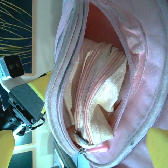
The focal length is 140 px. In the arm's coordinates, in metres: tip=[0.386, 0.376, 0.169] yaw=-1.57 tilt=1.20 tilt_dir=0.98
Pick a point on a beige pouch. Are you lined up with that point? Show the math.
Beige pouch: at (98, 95)
Where the gripper would land if lowered straight down: (156, 124)
Gap right in the picture ≈ -0.023 m
Gap up in the picture ≈ 0.028 m
Picture right, in the arm's axes = (cos(yaw), sin(yaw)) = (cos(-1.57), sin(-1.57)) = (0.001, -1.000)
Picture up, in the arm's axes = (-sin(yaw), cos(yaw)) = (1.000, 0.001)
Move = gap right × picture right + gap up × picture up = -0.023 × (0.001, -1.000) + 0.028 × (1.000, 0.001) = (0.028, 0.023) m
Goal = tip + move = (0.386, 0.376) + (0.028, 0.023) = (0.414, 0.399) m
Length of the move = √(0.028² + 0.023²) = 0.036 m
Lined up (within 0.02 m)? 0.036 ≥ 0.02, so no
